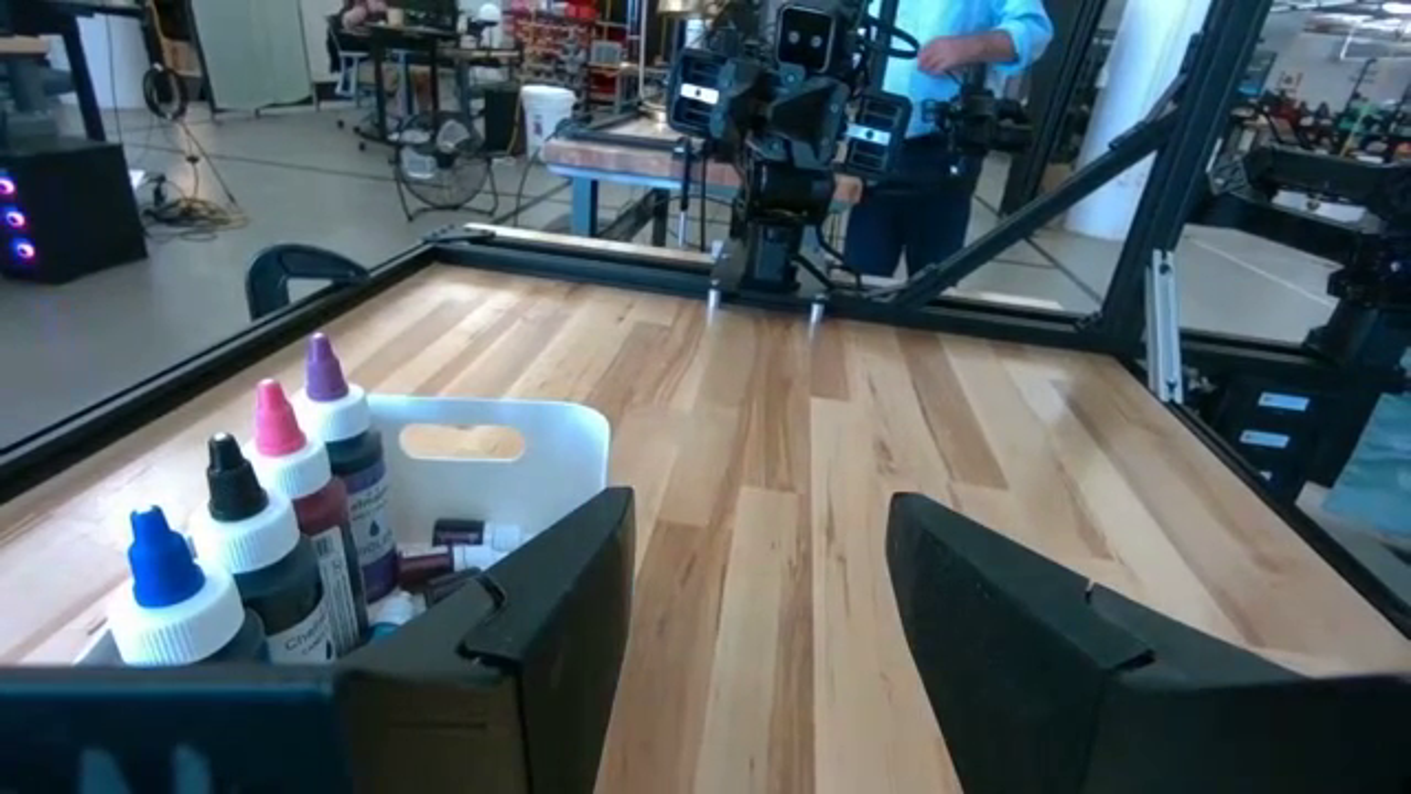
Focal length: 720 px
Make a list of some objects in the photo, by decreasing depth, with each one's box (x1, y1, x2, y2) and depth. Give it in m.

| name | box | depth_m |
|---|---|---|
| whiteboard | [190, 0, 313, 110] | 3.429 |
| wooden workbench | [540, 119, 862, 236] | 1.802 |
| black chair | [245, 245, 368, 320] | 0.621 |
| wooden workbench | [0, 267, 1411, 794] | 0.482 |
| white plastic bin | [79, 395, 611, 662] | 0.332 |

